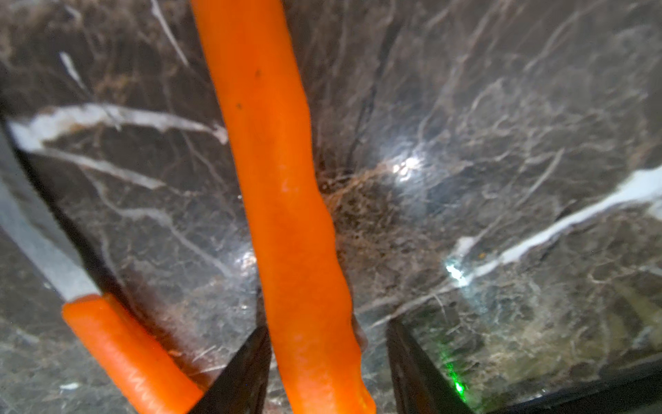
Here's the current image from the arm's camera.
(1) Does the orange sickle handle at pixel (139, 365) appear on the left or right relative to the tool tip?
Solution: left
